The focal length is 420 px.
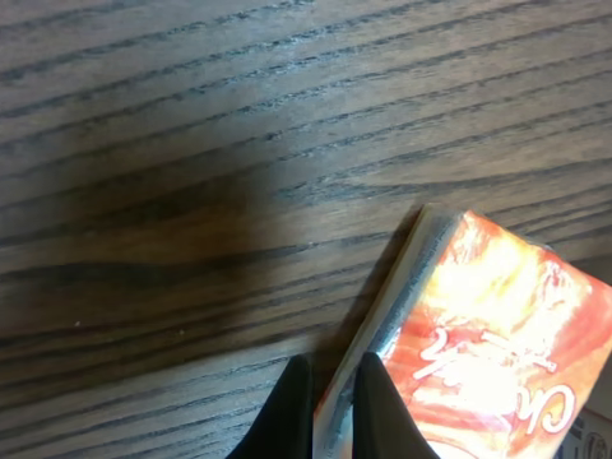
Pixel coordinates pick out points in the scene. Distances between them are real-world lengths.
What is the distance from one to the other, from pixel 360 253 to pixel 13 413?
9.1 cm

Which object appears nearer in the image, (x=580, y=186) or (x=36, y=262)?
(x=36, y=262)

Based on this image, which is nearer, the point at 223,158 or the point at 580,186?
the point at 223,158

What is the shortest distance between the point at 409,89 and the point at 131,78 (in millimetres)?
66

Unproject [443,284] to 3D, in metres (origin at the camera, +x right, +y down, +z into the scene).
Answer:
(0.032, 0.013, 0.096)

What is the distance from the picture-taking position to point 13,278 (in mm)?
95

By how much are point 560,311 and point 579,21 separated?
0.267 ft

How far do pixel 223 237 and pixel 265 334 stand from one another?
2.8 cm

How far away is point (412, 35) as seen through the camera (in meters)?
0.103

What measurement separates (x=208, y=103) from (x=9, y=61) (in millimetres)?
40

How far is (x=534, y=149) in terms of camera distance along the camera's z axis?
11.6cm

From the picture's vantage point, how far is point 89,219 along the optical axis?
0.096m

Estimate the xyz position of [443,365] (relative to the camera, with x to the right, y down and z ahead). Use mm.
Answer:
(33, 33, 99)

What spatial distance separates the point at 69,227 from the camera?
9.5cm

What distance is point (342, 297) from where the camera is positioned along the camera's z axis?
4.39 inches

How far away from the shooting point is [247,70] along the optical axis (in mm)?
97

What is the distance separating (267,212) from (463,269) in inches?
1.94

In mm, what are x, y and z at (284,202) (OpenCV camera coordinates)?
(-5, -7, 104)

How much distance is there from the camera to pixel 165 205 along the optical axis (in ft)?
0.324

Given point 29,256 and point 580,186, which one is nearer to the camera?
point 29,256

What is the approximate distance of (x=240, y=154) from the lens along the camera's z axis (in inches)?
3.94
